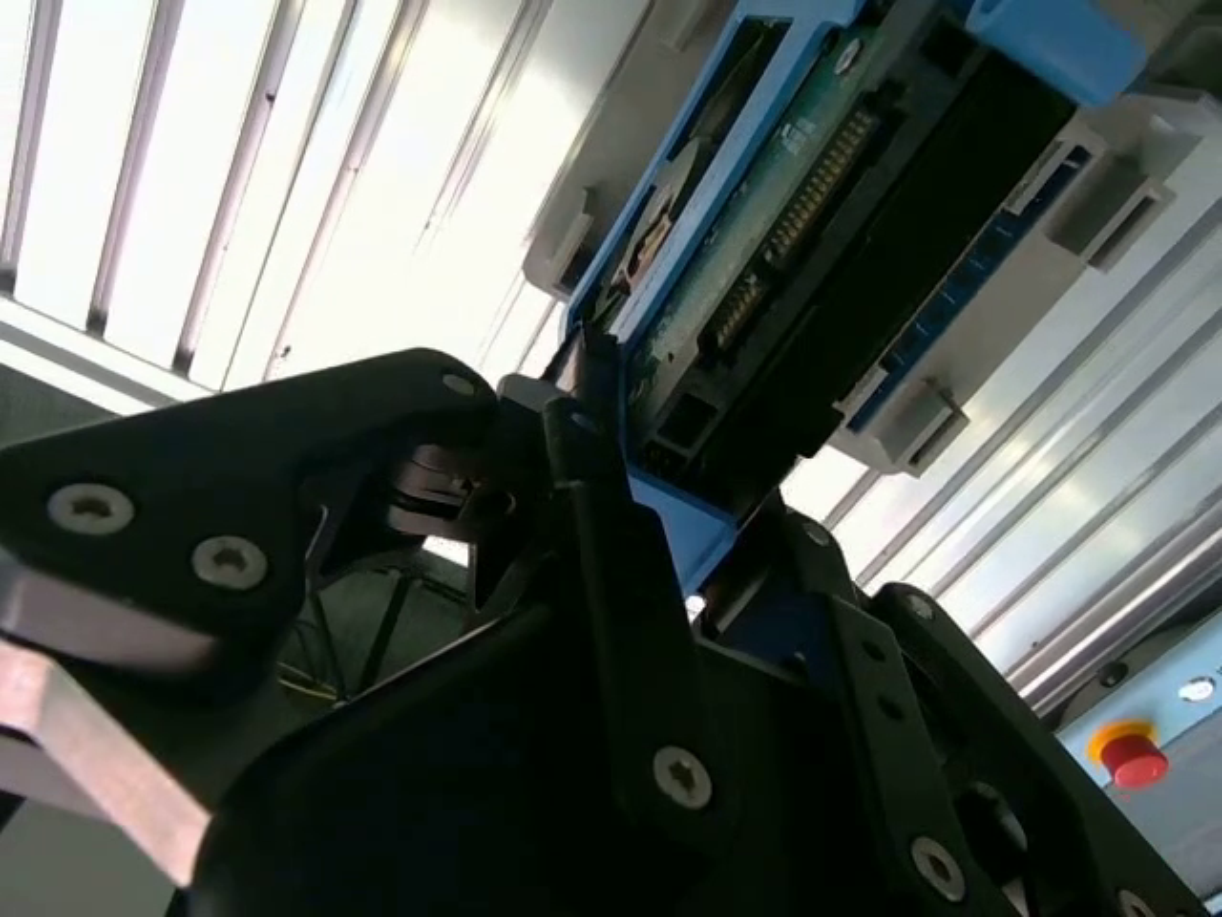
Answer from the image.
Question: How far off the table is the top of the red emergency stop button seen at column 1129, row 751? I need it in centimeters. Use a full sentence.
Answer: Measured up from the table, the highest point of the red emergency stop button seen at column 1129, row 751 is at 6.2 cm.

